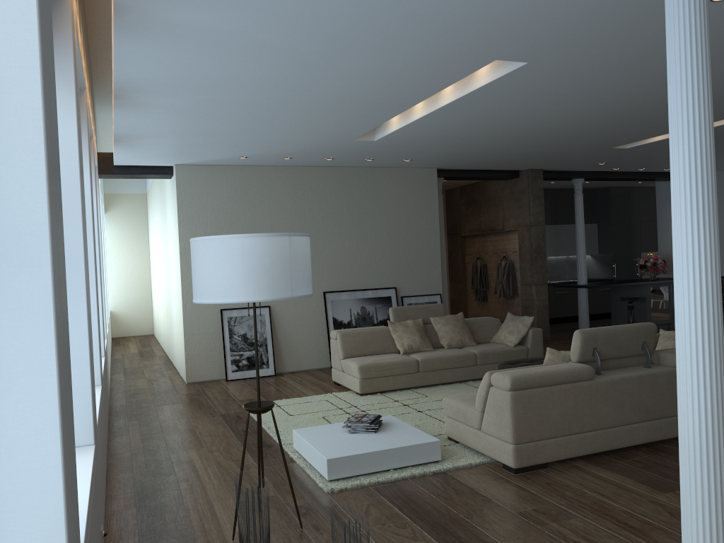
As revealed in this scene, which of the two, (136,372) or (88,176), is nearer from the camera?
(88,176)

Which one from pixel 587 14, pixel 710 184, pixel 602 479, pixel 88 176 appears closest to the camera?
pixel 710 184

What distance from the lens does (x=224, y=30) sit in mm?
3818

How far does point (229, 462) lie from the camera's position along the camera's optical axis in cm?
500

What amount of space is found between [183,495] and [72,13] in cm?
308

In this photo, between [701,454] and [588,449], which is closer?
[701,454]

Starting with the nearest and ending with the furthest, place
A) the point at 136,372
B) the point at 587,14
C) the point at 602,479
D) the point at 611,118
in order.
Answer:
1. the point at 587,14
2. the point at 602,479
3. the point at 611,118
4. the point at 136,372

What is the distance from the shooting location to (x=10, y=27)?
146cm

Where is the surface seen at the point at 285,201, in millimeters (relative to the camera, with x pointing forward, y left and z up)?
(9088, 1102, 1020)

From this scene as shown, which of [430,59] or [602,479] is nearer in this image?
[602,479]

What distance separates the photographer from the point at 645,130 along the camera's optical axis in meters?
7.69

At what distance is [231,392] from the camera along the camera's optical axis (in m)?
7.81

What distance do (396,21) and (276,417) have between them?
13.3 feet

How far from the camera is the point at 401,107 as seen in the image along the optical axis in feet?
19.5

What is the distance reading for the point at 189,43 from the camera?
401 centimetres

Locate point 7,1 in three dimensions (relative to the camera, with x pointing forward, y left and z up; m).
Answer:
(1.46, 0.83, 0.63)

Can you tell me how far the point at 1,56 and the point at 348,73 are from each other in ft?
11.7

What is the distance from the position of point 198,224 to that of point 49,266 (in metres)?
7.33

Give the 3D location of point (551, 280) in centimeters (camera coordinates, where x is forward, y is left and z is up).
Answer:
(1423, -429, -20)

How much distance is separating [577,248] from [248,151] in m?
6.69

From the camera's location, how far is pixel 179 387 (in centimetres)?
831

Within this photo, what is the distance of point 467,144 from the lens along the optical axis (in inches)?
318

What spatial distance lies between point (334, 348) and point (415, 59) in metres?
4.22
